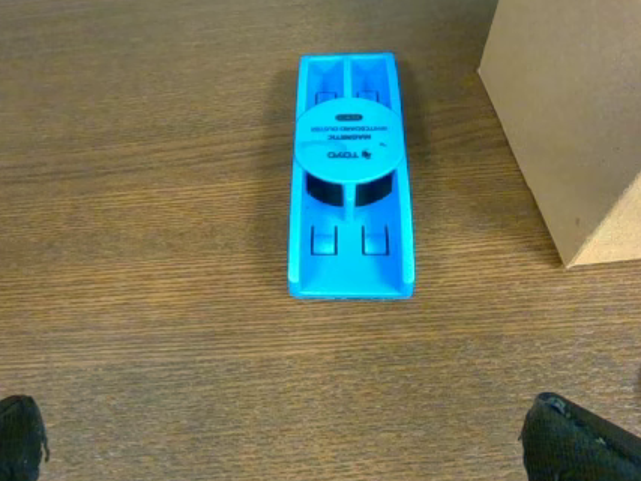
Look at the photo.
Prompt: what depth is the point at column 306, row 480 at
Give it in m. Use a full sentence.
Response: Relative to the camera, the point at column 306, row 480 sits at a depth of 0.176 m.

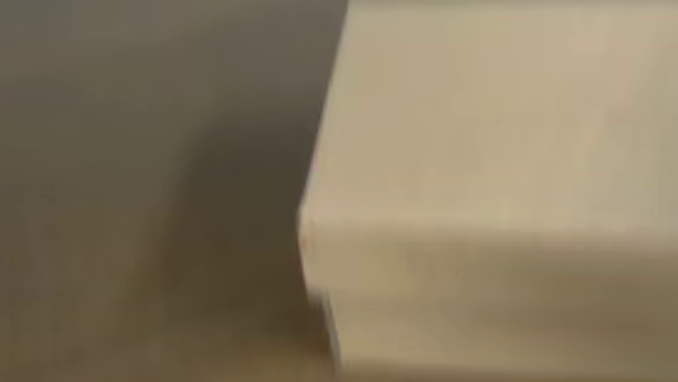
Prompt: what depth is the point at column 506, row 136 at
Give it in m. Use a full sentence.
Response: Relative to the camera, the point at column 506, row 136 sits at a depth of 0.293 m.

